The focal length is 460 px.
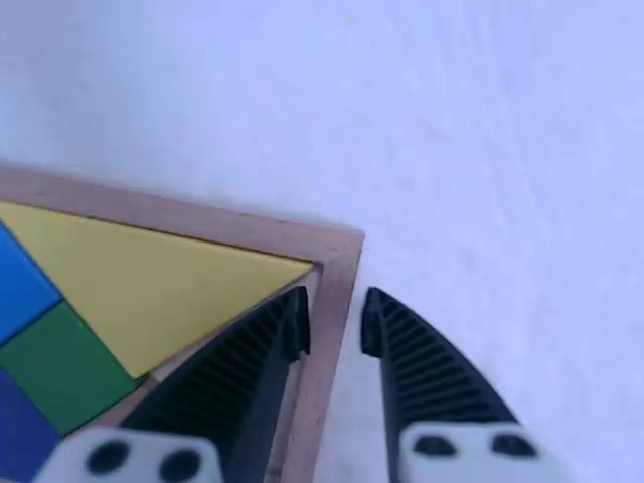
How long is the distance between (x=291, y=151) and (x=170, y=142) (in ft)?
0.121

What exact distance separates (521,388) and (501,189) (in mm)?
60

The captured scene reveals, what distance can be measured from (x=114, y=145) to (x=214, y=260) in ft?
0.152

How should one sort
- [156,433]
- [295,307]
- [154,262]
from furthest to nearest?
[154,262]
[295,307]
[156,433]

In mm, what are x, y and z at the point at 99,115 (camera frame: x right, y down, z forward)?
(-67, -37, 142)

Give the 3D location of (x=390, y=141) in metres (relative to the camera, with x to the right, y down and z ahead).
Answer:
(0.020, -0.026, 0.125)

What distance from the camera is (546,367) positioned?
0.132 metres

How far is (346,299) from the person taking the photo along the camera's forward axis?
137 millimetres

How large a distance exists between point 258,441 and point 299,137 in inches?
3.09

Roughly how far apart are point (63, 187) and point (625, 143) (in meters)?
0.160

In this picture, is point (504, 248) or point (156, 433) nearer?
point (156, 433)

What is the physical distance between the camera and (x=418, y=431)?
7.8cm

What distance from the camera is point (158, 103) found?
13.5cm

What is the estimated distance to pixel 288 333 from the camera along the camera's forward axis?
115 millimetres

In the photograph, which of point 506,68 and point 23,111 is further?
point 23,111

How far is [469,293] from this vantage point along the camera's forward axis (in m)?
0.131

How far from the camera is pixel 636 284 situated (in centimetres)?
12.3

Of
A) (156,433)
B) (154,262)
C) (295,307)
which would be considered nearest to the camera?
(156,433)

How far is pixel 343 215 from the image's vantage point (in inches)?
5.15

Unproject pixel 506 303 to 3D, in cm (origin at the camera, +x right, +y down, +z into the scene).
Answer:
(5.4, 1.9, 13.0)

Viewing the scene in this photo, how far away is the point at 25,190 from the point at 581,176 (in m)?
0.162

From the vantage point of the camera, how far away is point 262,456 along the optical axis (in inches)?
3.84
